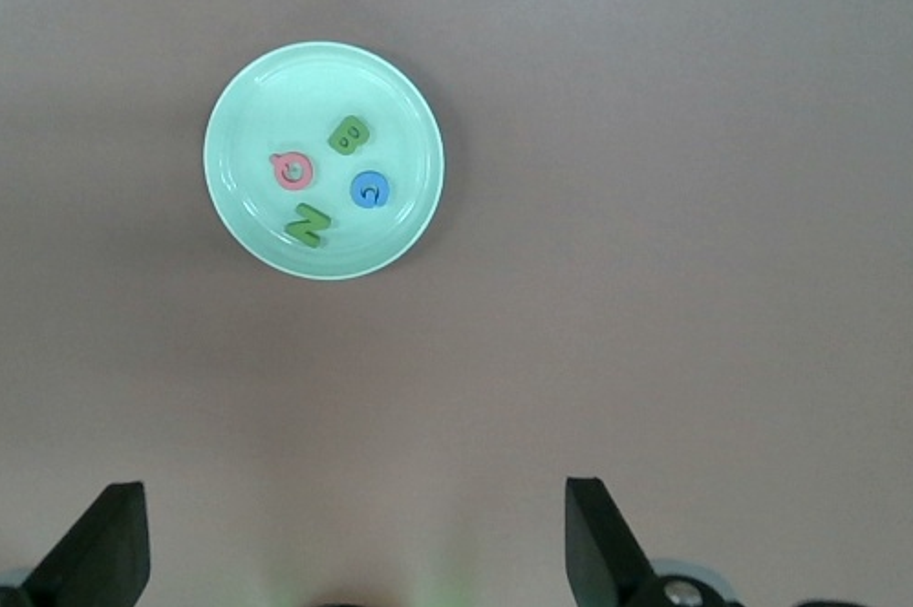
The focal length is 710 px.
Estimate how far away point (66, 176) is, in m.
0.624
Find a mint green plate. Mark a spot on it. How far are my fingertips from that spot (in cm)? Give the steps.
Where the fingertips would meet: pixel (356, 490), depth ~ 16.4 cm
Mint green plate: pixel (319, 216), depth ~ 61.3 cm
Ahead = object depth - fingertip depth = 61.3 - 16.4 = 44.9 cm
Right of the fingertips ~ -6.1 cm
Down from the fingertips ~ -7.4 cm
Straight-line distance = sqrt(ahead**2 + right**2 + down**2) = sqrt(44.9**2 + (-6.1)**2 + (-7.4)**2) = 45.9 cm
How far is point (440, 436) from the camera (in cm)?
67.1
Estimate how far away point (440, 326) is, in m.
0.641
